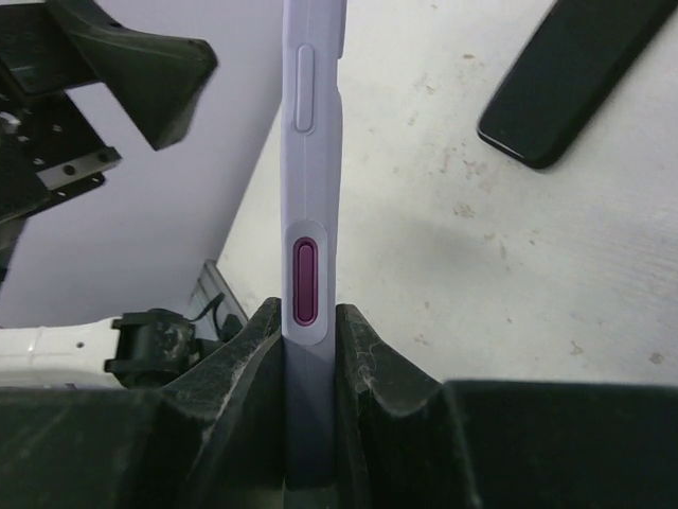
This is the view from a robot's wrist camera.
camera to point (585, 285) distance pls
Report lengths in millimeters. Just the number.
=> 254
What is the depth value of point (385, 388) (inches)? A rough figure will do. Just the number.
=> 3
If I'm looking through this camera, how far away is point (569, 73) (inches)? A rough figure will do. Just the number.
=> 11
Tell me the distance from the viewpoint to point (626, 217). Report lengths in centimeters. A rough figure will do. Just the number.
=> 25
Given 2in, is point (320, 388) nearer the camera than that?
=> no
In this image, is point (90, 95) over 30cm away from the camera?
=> yes
